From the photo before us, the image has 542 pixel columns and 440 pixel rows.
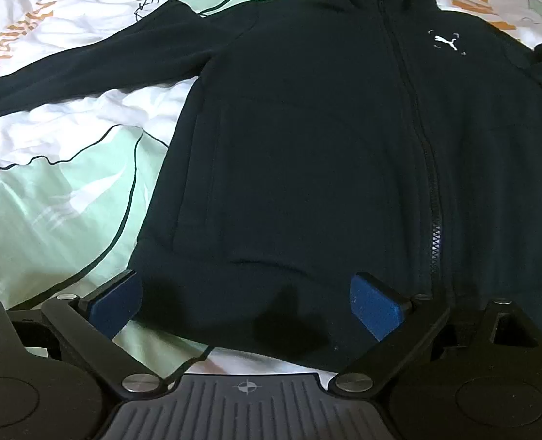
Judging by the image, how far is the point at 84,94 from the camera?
0.35 metres

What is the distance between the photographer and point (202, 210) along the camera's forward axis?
0.25 m

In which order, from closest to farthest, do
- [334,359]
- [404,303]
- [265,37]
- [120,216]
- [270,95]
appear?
[404,303] → [334,359] → [120,216] → [270,95] → [265,37]

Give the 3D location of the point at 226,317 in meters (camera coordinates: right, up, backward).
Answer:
(-0.026, -0.058, -0.209)

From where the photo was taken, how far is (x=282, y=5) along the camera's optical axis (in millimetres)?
439

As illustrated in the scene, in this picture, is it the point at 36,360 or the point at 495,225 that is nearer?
the point at 36,360

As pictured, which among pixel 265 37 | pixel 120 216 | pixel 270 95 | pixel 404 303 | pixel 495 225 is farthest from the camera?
pixel 265 37

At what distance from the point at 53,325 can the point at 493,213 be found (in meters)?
0.27

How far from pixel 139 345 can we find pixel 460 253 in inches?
8.53

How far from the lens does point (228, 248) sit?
0.23 meters

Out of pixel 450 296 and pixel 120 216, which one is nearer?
pixel 450 296

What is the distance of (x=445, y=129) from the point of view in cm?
28.6

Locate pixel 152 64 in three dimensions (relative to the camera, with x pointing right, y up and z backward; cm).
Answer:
(-12.7, 16.7, -34.9)

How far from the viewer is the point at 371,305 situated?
0.12 metres

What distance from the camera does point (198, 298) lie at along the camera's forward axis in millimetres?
214

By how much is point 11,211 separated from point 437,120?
0.36 m

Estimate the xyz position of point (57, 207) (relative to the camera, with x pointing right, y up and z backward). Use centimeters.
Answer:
(-16.5, 0.7, -24.4)

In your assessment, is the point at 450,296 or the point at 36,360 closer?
the point at 36,360

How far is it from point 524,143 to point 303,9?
33.1 centimetres

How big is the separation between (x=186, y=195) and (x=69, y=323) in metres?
0.18

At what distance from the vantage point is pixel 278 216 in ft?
0.80

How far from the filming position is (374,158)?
27.3 cm

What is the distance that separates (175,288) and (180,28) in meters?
0.31
